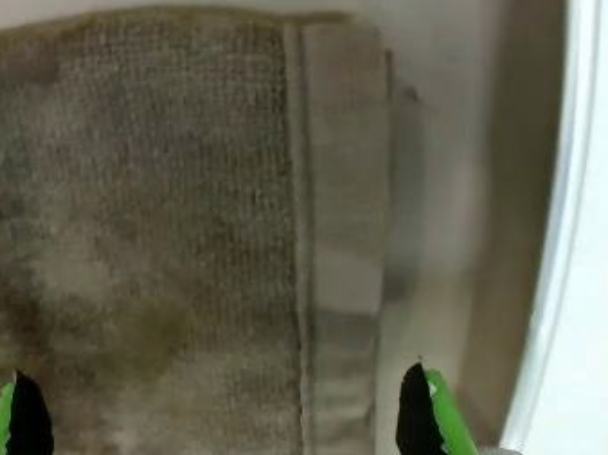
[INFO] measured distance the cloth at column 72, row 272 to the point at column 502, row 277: 10.9 cm.
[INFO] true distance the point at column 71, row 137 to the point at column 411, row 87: 7.6 cm.
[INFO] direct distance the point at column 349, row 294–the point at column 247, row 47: 6.0 cm.
